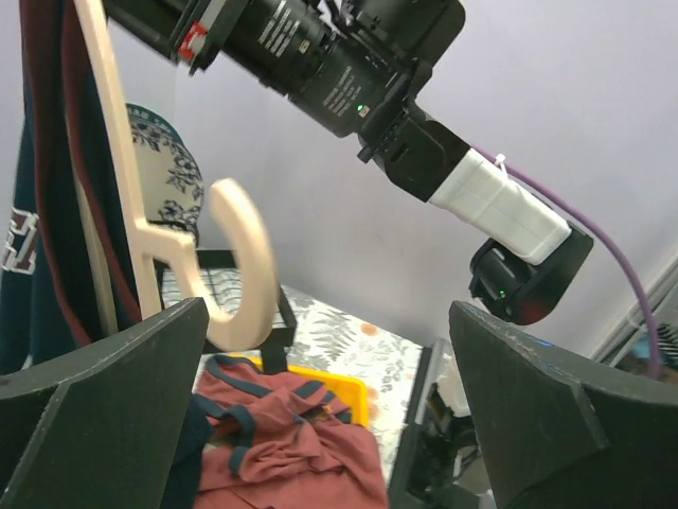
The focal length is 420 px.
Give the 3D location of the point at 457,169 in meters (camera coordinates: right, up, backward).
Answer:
(0.094, 0.066, -0.308)

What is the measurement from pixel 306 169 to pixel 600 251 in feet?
1.93

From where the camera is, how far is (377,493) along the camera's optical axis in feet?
1.61

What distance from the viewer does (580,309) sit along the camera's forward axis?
825mm

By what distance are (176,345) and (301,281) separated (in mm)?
891

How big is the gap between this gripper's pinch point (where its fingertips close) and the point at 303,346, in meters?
0.71

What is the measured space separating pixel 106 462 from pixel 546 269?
36.1cm

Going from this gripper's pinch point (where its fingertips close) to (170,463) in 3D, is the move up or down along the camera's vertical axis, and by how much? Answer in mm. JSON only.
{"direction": "down", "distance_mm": 41}

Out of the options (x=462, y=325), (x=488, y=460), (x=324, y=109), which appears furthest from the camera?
(x=324, y=109)

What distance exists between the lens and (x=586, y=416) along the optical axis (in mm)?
70

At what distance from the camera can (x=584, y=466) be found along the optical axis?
7.1 centimetres

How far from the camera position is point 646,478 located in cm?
6.0

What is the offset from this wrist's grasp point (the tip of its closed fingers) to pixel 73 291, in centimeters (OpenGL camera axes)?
(-16.0, -0.3, -10.9)

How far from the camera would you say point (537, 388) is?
0.284 ft

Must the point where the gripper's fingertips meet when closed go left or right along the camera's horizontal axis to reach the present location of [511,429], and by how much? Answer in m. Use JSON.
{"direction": "right", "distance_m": 0.045}

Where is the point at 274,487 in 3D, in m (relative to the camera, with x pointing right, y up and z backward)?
(-0.063, -0.260, -0.468)

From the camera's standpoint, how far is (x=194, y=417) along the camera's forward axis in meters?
0.47

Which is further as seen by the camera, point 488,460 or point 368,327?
point 368,327

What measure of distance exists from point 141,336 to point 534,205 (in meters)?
0.32

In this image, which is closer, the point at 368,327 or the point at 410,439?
the point at 410,439

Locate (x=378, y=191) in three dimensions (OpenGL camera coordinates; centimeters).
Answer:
(9.7, 13.5, -84.0)

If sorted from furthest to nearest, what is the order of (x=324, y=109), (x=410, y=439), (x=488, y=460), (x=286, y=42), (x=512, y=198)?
(x=410, y=439) > (x=512, y=198) > (x=324, y=109) > (x=286, y=42) > (x=488, y=460)

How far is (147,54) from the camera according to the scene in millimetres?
797

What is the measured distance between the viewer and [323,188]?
0.88 m

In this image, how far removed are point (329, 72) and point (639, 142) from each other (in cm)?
61.9

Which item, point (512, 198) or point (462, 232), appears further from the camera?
point (462, 232)

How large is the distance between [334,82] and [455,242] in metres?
0.62
